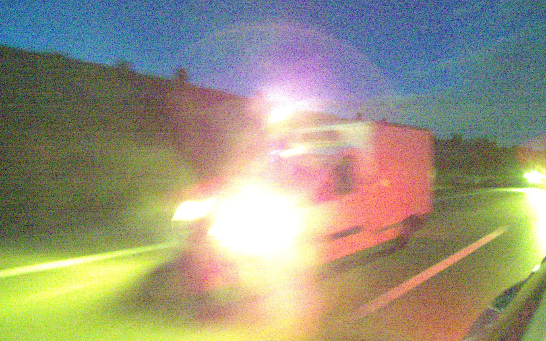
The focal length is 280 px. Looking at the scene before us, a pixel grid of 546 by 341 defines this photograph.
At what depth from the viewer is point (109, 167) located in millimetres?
13051

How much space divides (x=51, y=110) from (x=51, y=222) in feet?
30.1

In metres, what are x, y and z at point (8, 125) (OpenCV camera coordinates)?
(-11.78, -1.80, 12.76)

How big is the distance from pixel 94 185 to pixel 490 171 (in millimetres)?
62263

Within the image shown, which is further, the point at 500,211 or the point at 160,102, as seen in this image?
the point at 160,102

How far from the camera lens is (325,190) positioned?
12.7 feet

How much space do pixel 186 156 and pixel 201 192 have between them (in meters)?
3.35

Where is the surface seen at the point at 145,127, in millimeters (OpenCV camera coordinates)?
(-7650, -2392, 17437)

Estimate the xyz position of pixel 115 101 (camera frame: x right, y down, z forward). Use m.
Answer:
(-10.26, -4.19, 18.81)

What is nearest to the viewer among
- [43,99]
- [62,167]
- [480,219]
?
[480,219]

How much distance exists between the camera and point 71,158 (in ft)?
41.0

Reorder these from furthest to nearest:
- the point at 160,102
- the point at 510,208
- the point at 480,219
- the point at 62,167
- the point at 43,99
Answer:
the point at 160,102, the point at 43,99, the point at 62,167, the point at 510,208, the point at 480,219

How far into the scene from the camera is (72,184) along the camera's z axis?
11.6 metres

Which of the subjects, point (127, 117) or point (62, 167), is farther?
point (127, 117)

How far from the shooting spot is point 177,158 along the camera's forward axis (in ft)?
52.5

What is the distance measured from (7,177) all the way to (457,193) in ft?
73.7

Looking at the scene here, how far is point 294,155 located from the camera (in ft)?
17.0

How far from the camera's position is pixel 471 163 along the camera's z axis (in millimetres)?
54074

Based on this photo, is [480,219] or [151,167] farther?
[151,167]

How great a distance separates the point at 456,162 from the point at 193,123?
47100 millimetres

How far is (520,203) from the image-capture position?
492 inches

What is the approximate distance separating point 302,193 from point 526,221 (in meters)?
7.99

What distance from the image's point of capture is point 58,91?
55.1 feet
